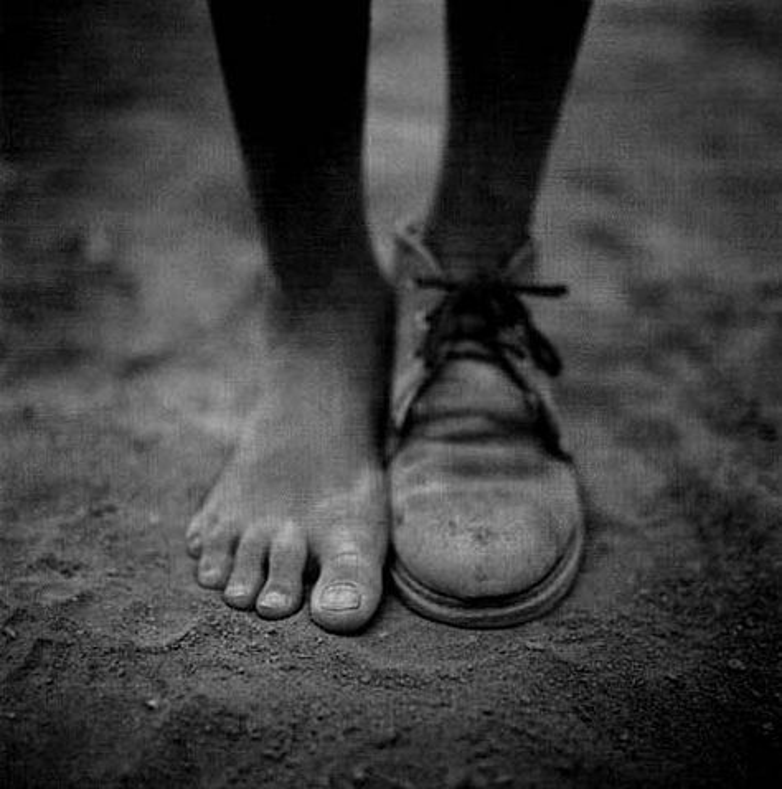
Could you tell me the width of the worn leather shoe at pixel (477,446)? 8cm.
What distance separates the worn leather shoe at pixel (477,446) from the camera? 61cm.
